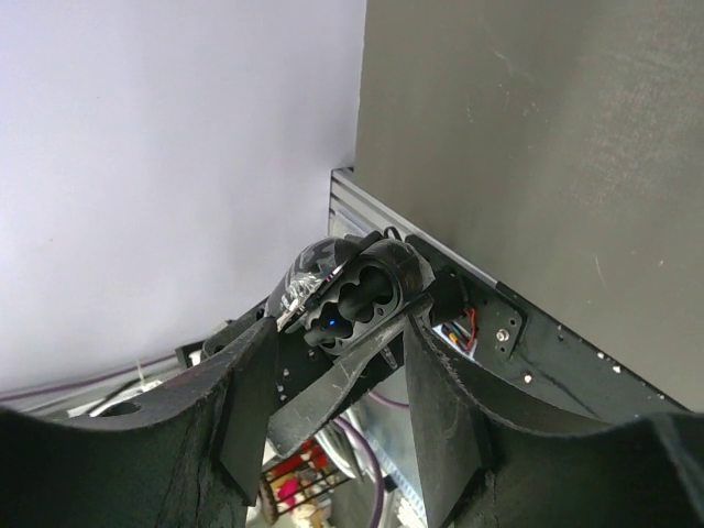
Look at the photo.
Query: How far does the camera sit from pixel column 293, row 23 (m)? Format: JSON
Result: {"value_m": 0.570}
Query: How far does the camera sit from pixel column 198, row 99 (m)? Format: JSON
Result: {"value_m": 0.555}
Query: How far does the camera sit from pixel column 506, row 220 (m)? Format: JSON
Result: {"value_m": 0.451}
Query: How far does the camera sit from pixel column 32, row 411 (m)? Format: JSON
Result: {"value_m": 0.629}
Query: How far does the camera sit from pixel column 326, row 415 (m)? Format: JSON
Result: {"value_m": 0.209}
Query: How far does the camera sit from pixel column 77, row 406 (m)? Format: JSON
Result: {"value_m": 0.670}
